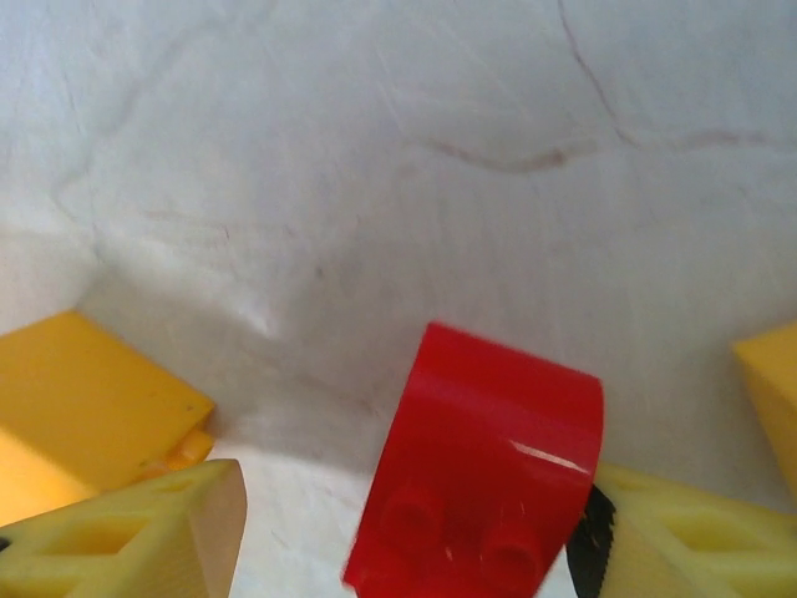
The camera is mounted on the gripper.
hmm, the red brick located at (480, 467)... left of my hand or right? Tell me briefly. To center on the red brick located at (480, 467), the arm must translate right.
